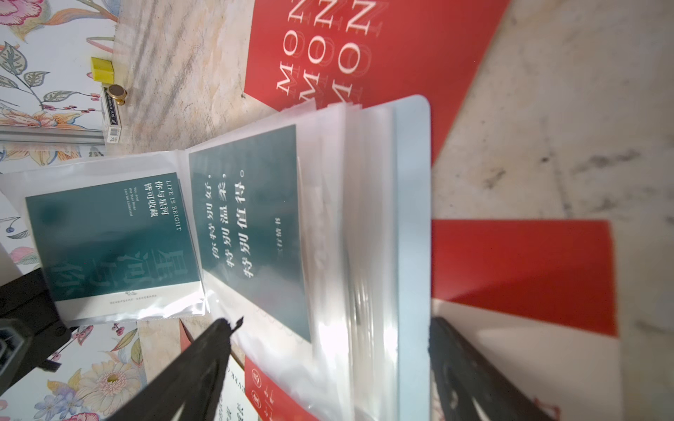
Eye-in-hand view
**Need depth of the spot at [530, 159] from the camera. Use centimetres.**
About 7.2 cm.

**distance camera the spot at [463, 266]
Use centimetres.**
About 8.7 cm.

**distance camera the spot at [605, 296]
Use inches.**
About 2.5 in.

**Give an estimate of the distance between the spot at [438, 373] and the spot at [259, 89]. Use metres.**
About 0.171 m.

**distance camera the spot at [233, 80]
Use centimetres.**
About 17.9 cm.

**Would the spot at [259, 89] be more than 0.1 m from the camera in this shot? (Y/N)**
Y.

